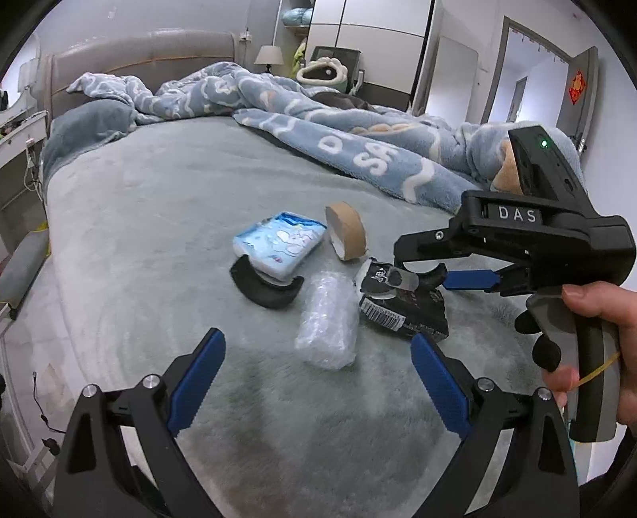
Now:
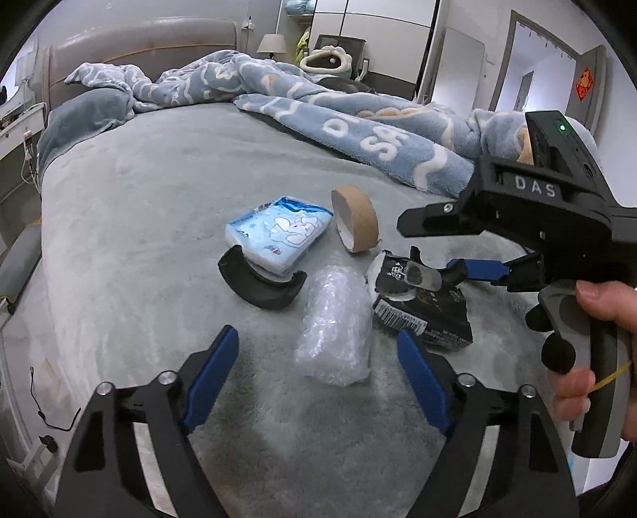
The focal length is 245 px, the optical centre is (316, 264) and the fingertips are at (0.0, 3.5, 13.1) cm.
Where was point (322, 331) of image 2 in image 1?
[317, 322]
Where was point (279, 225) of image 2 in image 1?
[280, 237]
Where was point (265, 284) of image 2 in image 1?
[269, 287]
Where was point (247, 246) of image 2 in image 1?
[253, 255]
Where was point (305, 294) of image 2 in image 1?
[303, 295]
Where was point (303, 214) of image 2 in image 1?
[300, 227]
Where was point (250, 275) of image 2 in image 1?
[256, 280]
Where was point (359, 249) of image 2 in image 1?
[350, 257]
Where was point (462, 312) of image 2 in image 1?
[440, 310]
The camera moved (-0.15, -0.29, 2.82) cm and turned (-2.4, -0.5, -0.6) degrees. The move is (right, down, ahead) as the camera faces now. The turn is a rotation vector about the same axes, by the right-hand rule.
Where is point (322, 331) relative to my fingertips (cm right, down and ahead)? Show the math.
In image 1: (317, 322)
Lens distortion: small
Without the rotation = (317, 322) rotated by (2.4, 0.5, 0.6) degrees = (319, 311)
Parallax in y = 311 − 331 = -20 px
Pixels from centre = 311 − 264 = 47 px
Depth = (focal length × move down − pixels from centre × move ahead) / parallax = (245 × (-0.29) − 47 × 2.82) / (-20) = (-71.05 − 132.54) / (-20) = -203.59 / (-20) = 10.2 cm
Right of the camera = (x − centre x) × depth / focal length = (322 − 316) × 10.2 / 245 = 0.2 cm
Down from the camera = (y − centre y) × depth / focal length = (331 − 264) × 10.2 / 245 = 2.8 cm
Offset = (right, down, depth) − fingertips = (0.2, 2.8, 10.2) − (0.0, 3.5, 13.1) = (0.2, -0.7, -2.9) cm
Between the fingers? maybe
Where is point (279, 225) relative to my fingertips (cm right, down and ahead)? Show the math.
In image 1: (280, 237)
Lens distortion: small
Without the rotation = (280, 237) rotated by (2.4, 0.5, 0.6) degrees = (282, 226)
Parallax in x = 282 − 279 = 3 px, too small to triangulate
Depth ≈ 18.1 cm
Right of the camera = (x − centre x) × depth / focal length = (279 − 316) × 18.1 / 245 = -2.7 cm
Down from the camera = (y − centre y) × depth / focal length = (225 − 264) × 18.1 / 245 = -2.9 cm
Offset = (right, down, depth) − fingertips = (-2.7, -2.9, 18.1) − (0.0, 3.5, 13.1) = (-2.7, -6.4, 5.0) cm
Between the fingers? no
